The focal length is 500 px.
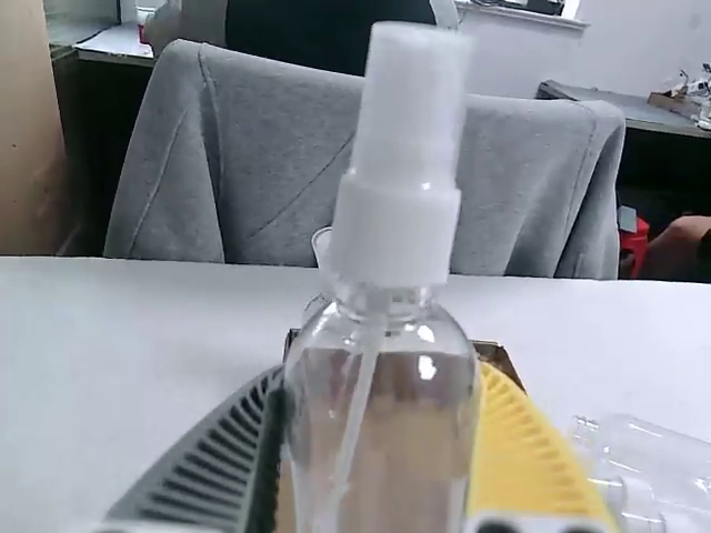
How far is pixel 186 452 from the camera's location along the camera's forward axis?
0.289ft

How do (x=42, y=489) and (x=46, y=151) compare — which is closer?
(x=42, y=489)

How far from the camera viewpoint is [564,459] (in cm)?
8.6

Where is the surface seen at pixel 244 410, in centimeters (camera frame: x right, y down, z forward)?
(-2.2, 2.8, 10.0)

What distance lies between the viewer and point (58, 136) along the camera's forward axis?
4.295ft

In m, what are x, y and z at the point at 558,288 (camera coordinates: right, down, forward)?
(0.218, 0.020, 0.542)

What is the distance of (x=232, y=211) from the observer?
0.51 metres

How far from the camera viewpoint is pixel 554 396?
39.4 cm

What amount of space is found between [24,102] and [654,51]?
7.941 ft

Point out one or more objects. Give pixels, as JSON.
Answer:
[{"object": "clear bottle", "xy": [378, 411]}]

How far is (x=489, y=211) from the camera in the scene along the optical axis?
0.52 metres

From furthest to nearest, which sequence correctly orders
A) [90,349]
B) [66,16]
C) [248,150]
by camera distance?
[66,16] → [248,150] → [90,349]

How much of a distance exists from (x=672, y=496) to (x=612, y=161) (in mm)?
353

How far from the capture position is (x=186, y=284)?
0.45m

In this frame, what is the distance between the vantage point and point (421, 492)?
9.5cm

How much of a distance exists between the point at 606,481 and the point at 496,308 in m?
0.20

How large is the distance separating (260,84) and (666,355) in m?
0.44

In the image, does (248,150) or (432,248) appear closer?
(432,248)
